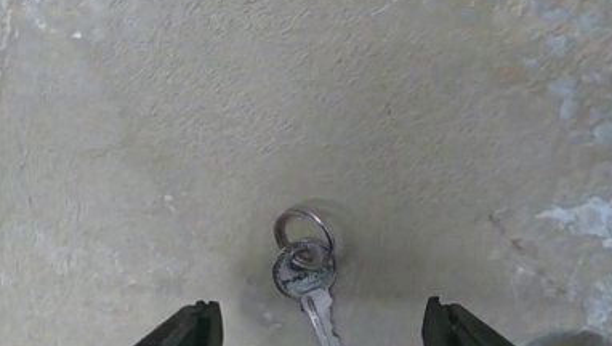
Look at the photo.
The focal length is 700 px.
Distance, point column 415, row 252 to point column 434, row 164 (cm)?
2.2 centimeters
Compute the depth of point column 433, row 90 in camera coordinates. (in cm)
15.1 centimeters
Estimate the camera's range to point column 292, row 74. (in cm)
15.2 centimeters
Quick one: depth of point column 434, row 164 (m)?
0.156 meters
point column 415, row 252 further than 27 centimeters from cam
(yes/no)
no
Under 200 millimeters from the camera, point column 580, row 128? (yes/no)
yes
